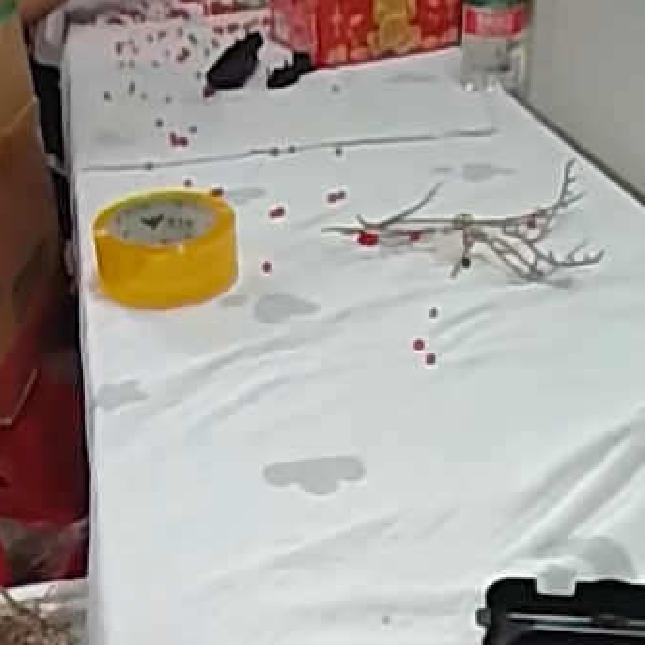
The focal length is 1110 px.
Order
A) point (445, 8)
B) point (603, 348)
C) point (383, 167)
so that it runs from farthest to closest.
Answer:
point (445, 8)
point (383, 167)
point (603, 348)

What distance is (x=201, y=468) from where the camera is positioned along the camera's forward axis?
0.64 meters

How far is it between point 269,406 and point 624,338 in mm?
233

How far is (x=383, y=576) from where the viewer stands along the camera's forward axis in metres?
0.55

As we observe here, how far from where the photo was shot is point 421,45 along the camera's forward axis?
55.20 inches

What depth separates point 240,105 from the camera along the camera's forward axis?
1.30 m

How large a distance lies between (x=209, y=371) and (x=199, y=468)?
0.11 meters

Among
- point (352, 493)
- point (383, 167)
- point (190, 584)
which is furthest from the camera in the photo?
point (383, 167)

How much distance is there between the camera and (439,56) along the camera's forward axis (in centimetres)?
138.6

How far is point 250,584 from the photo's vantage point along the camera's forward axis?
1.777 feet

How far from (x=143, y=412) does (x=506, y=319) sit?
25.9 cm

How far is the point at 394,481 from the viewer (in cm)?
62.1

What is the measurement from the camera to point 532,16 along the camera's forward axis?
1.19 metres

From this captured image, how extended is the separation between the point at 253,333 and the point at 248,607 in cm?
29.7

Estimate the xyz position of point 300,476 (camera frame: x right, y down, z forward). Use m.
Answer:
(-0.013, 0.086, 0.625)

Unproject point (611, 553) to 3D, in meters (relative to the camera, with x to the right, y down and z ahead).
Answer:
(0.139, 0.112, 0.552)

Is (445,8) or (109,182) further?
(445,8)

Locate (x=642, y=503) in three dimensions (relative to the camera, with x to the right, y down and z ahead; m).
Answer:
(0.162, 0.093, 0.585)

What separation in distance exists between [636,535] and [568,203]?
0.44m

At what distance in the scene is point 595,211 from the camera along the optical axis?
37.42 inches

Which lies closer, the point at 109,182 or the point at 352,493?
the point at 352,493

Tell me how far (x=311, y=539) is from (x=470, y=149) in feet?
2.04

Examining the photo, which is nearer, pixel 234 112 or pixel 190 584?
pixel 190 584
